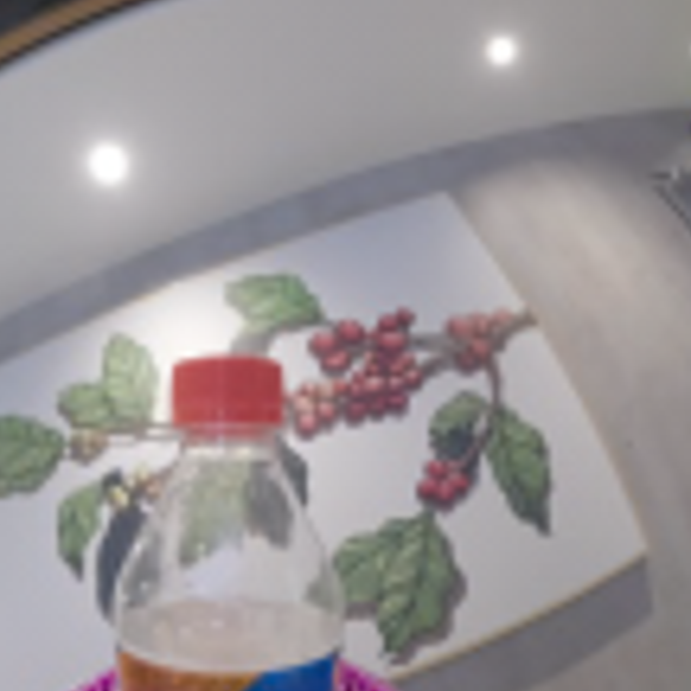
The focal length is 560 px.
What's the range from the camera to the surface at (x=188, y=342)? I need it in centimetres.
~154.7 cm
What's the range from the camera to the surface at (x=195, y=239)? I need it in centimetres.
~178.0 cm
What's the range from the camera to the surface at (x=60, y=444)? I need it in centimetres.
~140.3 cm
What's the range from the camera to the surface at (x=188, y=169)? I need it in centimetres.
~161.7 cm
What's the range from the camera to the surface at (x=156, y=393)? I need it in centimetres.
~146.7 cm
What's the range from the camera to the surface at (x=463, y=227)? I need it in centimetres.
~171.4 cm
